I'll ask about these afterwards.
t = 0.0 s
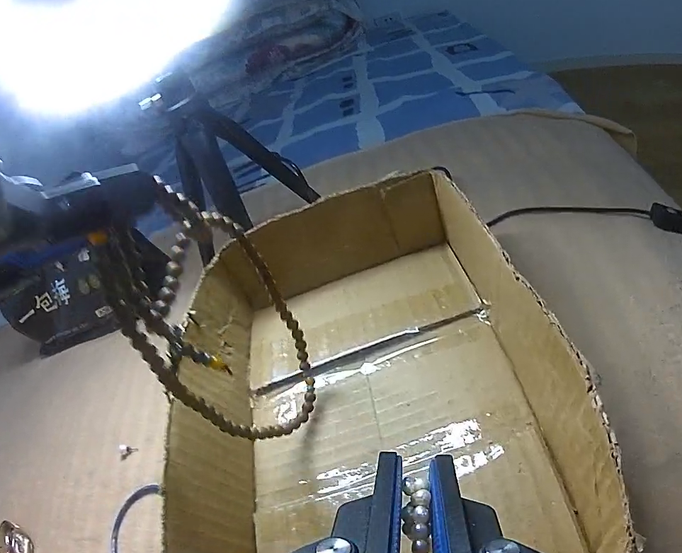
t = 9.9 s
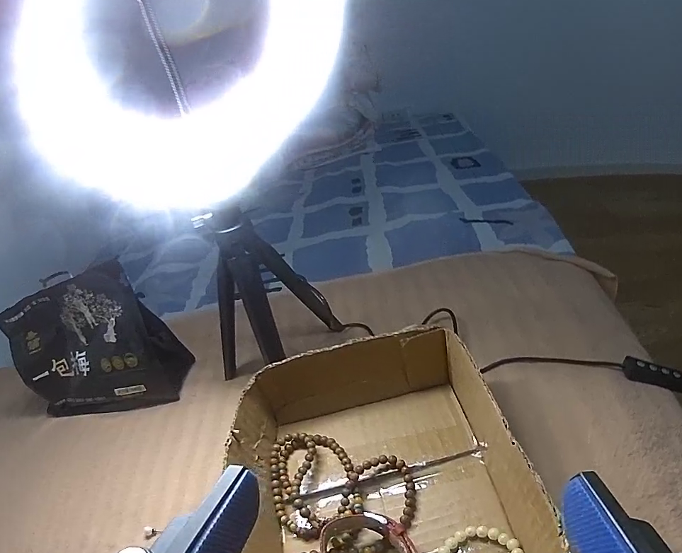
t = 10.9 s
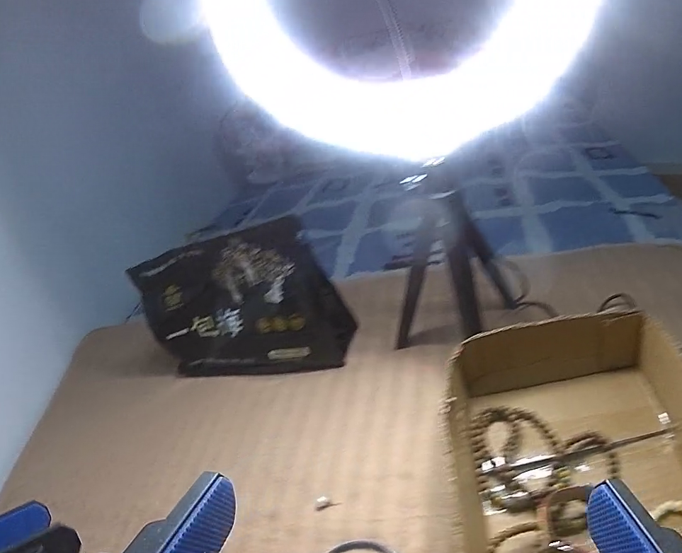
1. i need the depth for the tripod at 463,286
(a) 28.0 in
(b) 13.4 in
(b)
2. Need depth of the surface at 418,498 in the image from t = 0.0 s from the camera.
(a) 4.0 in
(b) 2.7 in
(a)
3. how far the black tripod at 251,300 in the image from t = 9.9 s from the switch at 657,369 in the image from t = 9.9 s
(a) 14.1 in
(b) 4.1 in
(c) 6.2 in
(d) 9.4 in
(a)
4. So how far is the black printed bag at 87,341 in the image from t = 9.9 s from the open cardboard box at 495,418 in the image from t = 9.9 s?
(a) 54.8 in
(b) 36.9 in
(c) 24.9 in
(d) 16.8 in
(d)
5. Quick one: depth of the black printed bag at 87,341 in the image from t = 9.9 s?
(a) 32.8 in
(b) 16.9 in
(b)
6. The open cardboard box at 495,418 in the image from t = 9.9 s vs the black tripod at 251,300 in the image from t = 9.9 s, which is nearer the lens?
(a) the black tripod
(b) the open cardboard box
(b)
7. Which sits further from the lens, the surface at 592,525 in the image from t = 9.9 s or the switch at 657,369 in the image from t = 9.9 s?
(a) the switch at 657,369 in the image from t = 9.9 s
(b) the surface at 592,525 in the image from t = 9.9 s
(a)
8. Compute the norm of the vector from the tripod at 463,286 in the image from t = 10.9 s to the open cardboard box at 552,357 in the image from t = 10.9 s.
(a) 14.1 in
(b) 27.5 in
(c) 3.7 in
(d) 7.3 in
(c)
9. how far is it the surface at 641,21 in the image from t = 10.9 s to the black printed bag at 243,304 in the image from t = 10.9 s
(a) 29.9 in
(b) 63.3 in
(b)
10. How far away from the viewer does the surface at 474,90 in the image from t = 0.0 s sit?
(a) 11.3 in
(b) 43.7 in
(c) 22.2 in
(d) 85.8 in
(c)
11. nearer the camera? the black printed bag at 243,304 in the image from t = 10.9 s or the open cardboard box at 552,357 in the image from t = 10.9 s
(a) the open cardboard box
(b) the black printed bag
(a)
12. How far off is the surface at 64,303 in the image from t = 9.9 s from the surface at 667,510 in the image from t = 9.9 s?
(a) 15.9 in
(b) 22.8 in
(b)
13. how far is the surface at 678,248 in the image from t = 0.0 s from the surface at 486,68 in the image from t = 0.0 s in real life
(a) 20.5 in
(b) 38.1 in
(a)
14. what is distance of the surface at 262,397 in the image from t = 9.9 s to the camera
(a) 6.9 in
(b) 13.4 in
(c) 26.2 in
(b)
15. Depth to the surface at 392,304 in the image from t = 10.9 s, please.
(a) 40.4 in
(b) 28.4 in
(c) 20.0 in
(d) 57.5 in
(c)
